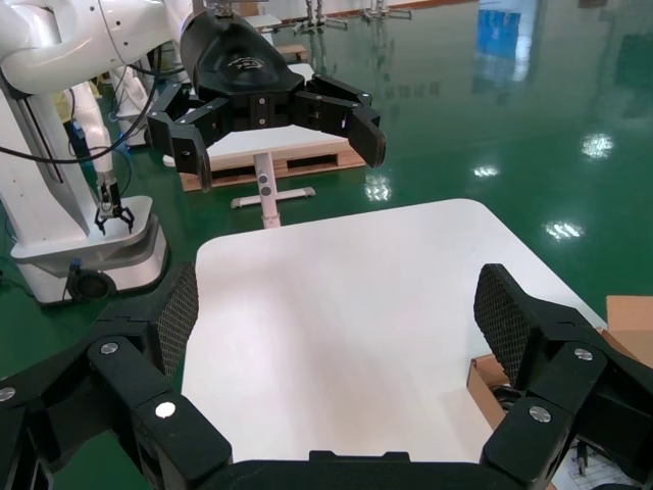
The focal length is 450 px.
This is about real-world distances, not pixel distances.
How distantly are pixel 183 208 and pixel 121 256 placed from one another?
0.646 m

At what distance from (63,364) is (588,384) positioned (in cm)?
11.0

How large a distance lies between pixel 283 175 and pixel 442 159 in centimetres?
84.8

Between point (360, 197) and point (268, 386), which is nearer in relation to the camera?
point (268, 386)

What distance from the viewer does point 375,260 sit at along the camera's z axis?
0.769 meters

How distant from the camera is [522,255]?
0.776 meters

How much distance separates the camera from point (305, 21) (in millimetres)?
5395

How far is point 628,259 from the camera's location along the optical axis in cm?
158.1

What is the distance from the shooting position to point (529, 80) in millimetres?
3321

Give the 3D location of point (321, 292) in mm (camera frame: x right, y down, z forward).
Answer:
(-8, 74, 698)

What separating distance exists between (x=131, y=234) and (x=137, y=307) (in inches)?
64.96

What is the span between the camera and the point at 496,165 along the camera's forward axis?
223.3cm

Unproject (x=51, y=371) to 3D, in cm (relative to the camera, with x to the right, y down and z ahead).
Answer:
(-5.9, 2.7, 9.2)

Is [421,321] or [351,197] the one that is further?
[351,197]

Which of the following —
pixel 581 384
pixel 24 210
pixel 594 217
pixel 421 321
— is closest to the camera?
pixel 581 384

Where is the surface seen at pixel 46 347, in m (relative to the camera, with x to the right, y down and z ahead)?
(-1.016, 0.372, 1.568)

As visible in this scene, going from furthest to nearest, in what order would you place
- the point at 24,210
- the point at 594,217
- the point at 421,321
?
the point at 594,217
the point at 24,210
the point at 421,321

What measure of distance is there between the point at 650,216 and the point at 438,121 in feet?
4.248

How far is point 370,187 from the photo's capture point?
2.169m

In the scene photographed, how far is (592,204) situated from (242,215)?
5.126 ft

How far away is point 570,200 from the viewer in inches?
75.85

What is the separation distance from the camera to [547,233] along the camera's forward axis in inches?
68.32

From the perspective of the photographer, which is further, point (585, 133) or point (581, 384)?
point (585, 133)
